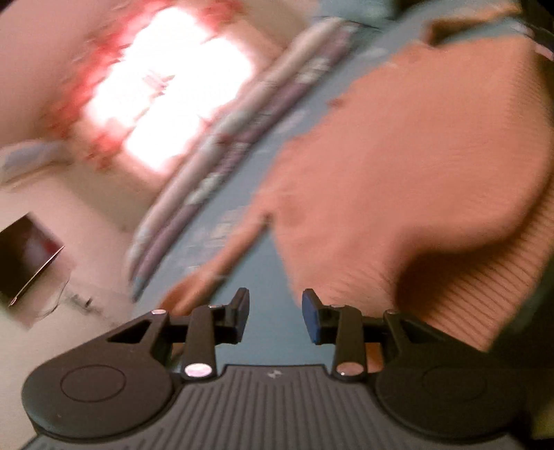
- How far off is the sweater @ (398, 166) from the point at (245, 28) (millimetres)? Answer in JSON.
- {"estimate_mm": 2550}
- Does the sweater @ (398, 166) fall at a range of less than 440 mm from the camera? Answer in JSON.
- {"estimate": true}
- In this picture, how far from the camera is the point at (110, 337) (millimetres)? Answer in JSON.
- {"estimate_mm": 72}
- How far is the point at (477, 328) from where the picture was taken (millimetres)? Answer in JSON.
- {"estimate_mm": 115}
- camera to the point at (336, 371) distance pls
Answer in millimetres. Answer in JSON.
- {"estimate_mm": 61}
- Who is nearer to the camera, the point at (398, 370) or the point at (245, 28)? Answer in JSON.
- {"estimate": "point at (398, 370)"}
